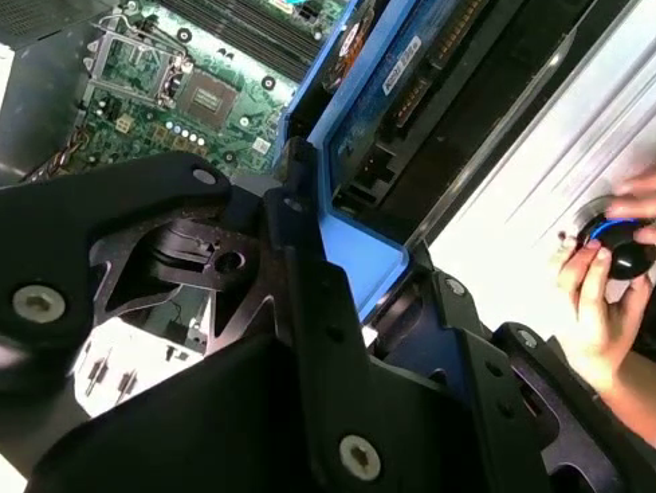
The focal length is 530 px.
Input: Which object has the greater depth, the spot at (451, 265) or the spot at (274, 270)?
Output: the spot at (451, 265)
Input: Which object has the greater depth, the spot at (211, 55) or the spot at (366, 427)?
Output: the spot at (211, 55)
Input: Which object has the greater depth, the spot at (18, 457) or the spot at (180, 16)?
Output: the spot at (180, 16)
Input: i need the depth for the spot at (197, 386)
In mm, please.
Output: 72 mm
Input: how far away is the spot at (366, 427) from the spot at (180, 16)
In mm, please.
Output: 405 mm
